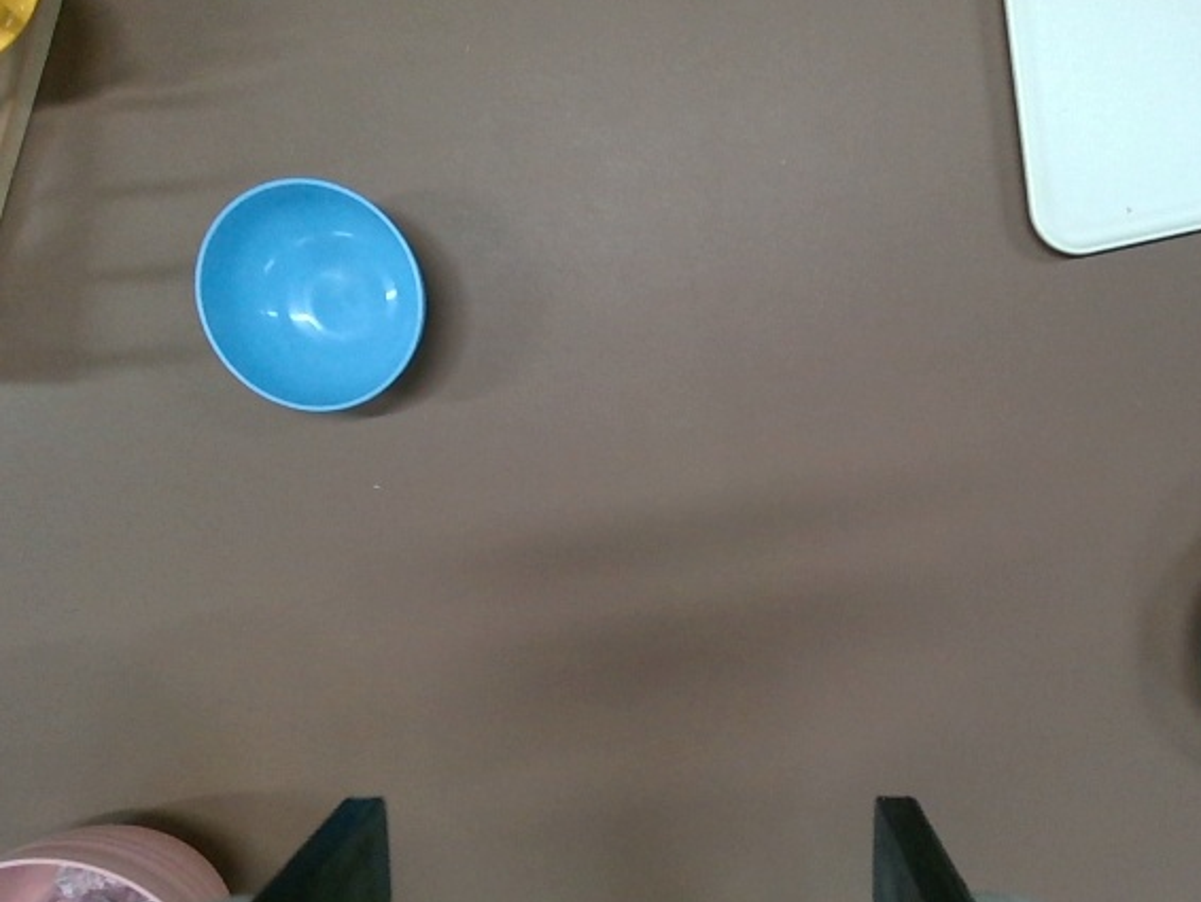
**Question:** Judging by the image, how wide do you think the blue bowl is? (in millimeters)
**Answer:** 131

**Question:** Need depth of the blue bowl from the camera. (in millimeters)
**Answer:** 526

